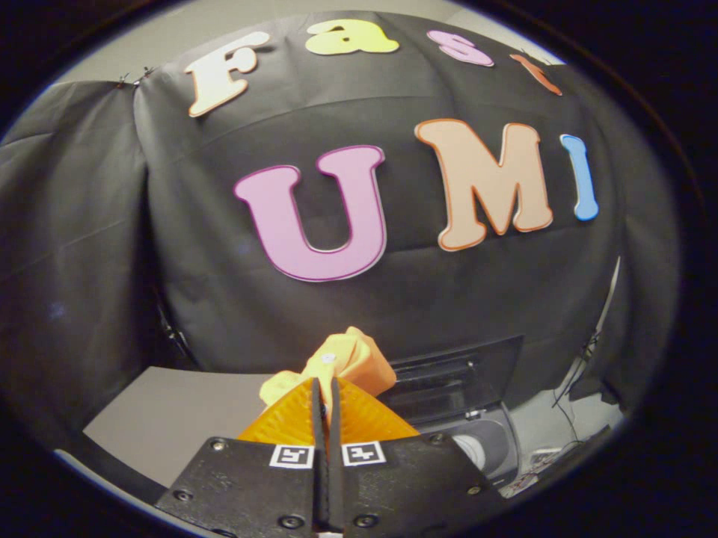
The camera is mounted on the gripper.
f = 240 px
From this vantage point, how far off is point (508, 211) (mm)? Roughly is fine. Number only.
445

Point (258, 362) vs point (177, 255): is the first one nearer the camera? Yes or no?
No

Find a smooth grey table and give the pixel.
(173, 418)

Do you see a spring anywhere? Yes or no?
No

